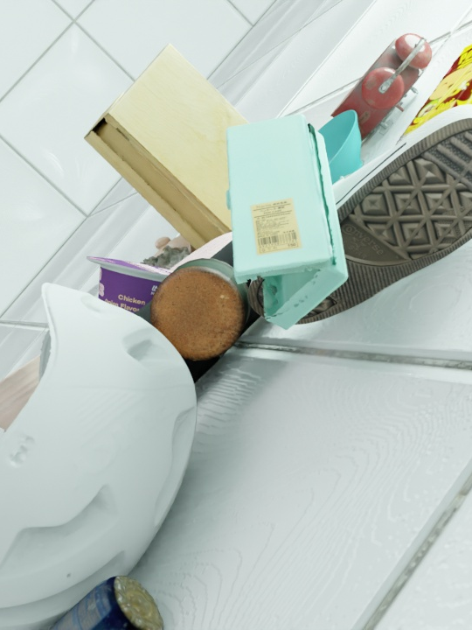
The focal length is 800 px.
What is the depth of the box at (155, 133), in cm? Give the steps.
Edges: (107, 108), (230, 231)
True size: about 22.9 cm
Size in the image = sqrt((230 - 107)^2 + (231 - 108)^2) = 174 px
Depth = focal length * true size / size in the image = 800 * 22.9 / 174 = 105.3 cm
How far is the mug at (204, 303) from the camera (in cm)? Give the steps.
Edges: (198, 259), (198, 361)
True size: about 9.1 cm
Size in the image = 361 - 259 = 102 px
Depth = focal length * true size / size in the image = 800 * 9.1 / 102 = 71.4 cm
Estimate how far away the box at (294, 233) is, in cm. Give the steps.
Edges: (265, 120), (297, 322)
True size: about 15.4 cm
Size in the image = sqrt((297 - 265)^2 + (322 - 120)^2) = 205 px
Depth = focal length * true size / size in the image = 800 * 15.4 / 205 = 60.1 cm
